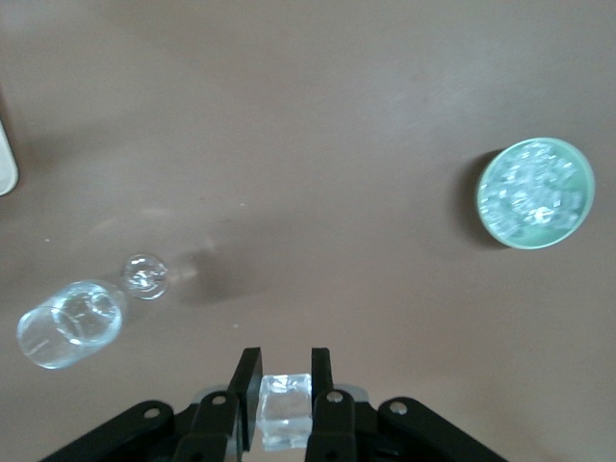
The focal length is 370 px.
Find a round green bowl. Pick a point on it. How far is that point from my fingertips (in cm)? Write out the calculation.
Where the fingertips would meet: pixel (285, 368), depth ≈ 16.4 cm
Round green bowl: pixel (535, 236), depth ≈ 46.9 cm
Ahead = object depth − fingertip depth = 46.9 − 16.4 = 30.5 cm
Right of the fingertips ≈ 29.7 cm
Down from the fingertips ≈ -5.5 cm
Straight-line distance = √(ahead² + right² + down²) = √(30.5² + 29.7² + (-5.5)²) = 42.9 cm
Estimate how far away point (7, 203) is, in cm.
52.8
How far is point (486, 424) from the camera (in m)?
0.57
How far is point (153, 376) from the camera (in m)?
0.57
